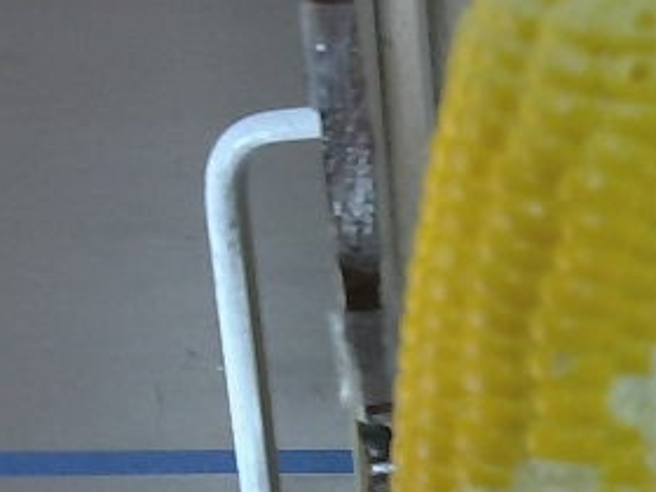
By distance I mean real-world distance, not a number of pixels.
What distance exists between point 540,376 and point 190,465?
33.3cm

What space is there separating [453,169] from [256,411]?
0.17m

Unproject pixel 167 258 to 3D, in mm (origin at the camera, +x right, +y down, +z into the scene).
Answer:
(-59, 5, 419)

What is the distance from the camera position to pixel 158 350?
0.42 m

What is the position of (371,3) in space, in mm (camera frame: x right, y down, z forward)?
(9, -47, 221)

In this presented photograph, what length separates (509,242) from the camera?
4.61 inches

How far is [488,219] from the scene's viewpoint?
0.390ft

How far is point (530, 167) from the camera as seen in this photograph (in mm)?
116

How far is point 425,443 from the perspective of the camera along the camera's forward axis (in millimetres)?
124

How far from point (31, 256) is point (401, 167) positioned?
0.759 feet

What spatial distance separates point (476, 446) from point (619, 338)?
0.066 feet

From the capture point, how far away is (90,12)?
40.8 cm

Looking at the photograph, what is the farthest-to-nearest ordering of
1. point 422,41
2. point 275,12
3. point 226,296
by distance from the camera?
point 275,12, point 226,296, point 422,41

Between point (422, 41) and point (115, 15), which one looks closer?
point (422, 41)

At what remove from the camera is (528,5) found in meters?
0.12

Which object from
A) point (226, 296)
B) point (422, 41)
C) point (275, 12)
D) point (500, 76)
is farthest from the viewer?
point (275, 12)

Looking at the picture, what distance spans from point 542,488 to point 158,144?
31.5 cm

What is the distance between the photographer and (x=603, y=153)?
0.11m

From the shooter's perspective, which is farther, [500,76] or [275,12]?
[275,12]

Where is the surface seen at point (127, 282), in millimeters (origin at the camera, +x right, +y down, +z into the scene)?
(-74, 14, 422)

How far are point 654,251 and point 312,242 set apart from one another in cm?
30.3

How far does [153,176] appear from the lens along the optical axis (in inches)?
16.32
